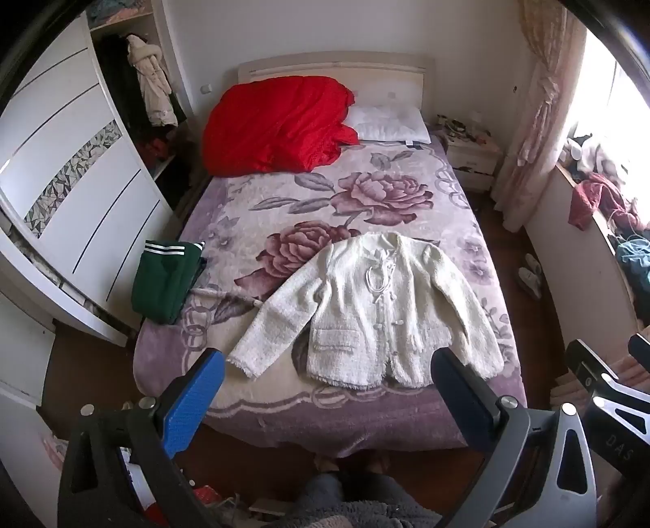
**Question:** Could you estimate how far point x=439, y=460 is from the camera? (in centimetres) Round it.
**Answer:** Roughly 80 cm.

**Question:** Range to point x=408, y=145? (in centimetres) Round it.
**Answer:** It's about 132 cm away.

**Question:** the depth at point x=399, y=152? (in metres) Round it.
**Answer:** About 1.28 m.

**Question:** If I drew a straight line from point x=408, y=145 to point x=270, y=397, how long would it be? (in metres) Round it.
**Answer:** They're about 1.49 m apart.

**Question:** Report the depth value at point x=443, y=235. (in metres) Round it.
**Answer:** I'd say 0.93 m.

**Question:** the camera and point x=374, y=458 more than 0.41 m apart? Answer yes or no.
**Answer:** yes

